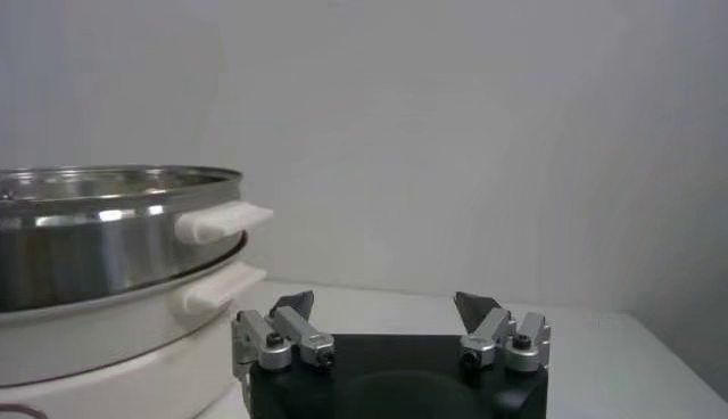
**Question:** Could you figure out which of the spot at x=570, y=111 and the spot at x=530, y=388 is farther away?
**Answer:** The spot at x=570, y=111.

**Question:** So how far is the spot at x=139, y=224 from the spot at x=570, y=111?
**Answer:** 52.7 cm.

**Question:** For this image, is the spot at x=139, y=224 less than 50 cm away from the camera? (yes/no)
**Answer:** Yes.

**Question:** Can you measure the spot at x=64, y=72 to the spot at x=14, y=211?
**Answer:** 65.9 cm.

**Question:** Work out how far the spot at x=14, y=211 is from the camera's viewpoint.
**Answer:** 23.9 cm.

